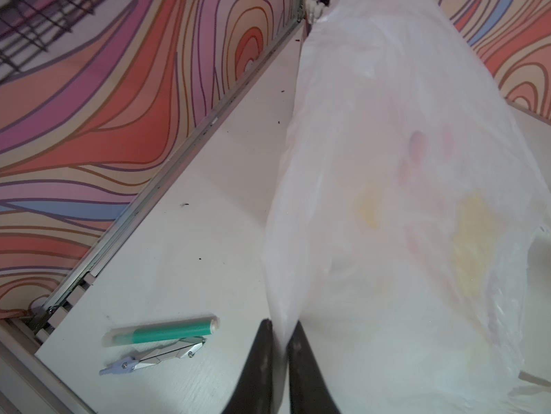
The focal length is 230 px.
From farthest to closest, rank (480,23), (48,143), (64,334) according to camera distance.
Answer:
1. (480,23)
2. (64,334)
3. (48,143)

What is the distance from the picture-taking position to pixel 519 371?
11.13 inches

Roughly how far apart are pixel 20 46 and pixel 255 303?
0.321m

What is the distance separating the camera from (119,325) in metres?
0.291

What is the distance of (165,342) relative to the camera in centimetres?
28.5

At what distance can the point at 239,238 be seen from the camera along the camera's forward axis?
329 mm

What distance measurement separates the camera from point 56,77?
21.5cm

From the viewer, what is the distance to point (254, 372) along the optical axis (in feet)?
0.223

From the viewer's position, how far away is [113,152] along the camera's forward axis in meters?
0.307

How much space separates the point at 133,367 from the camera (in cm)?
27.4

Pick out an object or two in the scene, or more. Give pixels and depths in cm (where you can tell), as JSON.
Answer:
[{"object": "green pen", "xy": [161, 331], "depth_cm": 28.6}, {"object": "empty plastic bag", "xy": [412, 179]}]

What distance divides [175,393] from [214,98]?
0.416 m

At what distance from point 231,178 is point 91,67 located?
19.3cm

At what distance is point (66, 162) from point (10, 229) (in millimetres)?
84

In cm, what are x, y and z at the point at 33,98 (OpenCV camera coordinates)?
(-21.7, -9.1, 20.8)

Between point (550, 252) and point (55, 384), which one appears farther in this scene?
point (550, 252)

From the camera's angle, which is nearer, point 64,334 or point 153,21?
point 153,21

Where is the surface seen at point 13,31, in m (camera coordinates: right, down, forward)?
(-0.201, -0.126, 0.178)
